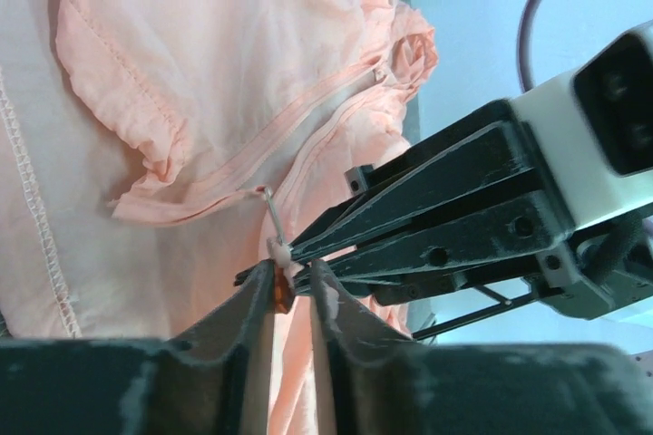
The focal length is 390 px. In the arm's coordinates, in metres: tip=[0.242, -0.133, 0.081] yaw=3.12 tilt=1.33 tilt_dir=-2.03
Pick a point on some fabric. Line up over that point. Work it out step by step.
Fabric: pixel (136, 108)
Where the gripper would land: (159, 273)
Offset right in the picture ≈ -0.036 m
Offset up in the picture ≈ 0.062 m
Picture right, in the arm's axes = (cos(yaw), sin(yaw)) = (cos(3.12), sin(3.12)) = (-1.000, 0.022)
Picture up, in the arm's axes = (-sin(yaw), cos(yaw)) = (-0.022, -1.000)
Move = offset right · picture right + offset up · picture up = -0.036 · (-1.000, 0.022) + 0.062 · (-0.022, -1.000) = (0.035, -0.063) m
Target = tip + move = (0.242, -0.133) + (0.035, -0.063) = (0.277, -0.196) m
Length of the move = √(0.035² + (-0.063)²) = 0.072 m
Lined up before moving (within 0.02 m)? 0.072 ≥ 0.02, so no
